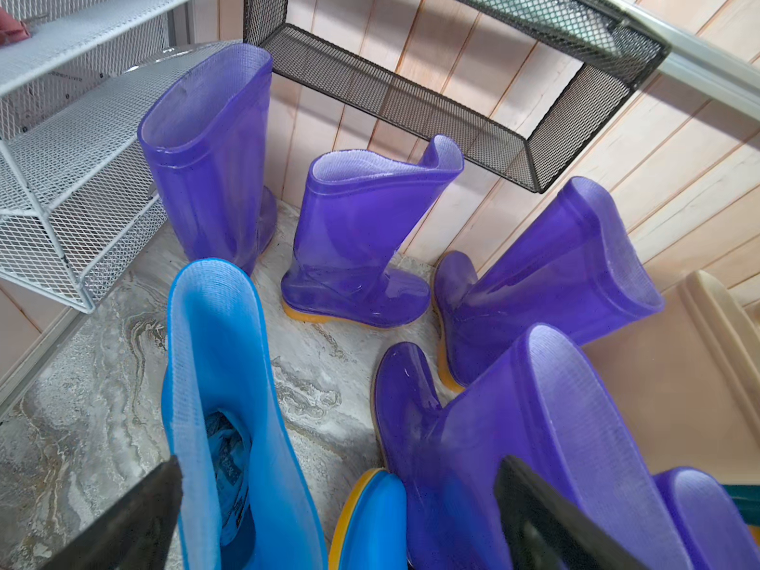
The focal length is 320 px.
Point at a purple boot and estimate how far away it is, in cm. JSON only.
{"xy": [570, 279], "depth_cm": 29.9}
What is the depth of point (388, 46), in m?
0.406
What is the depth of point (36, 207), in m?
0.180
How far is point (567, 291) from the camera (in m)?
0.298
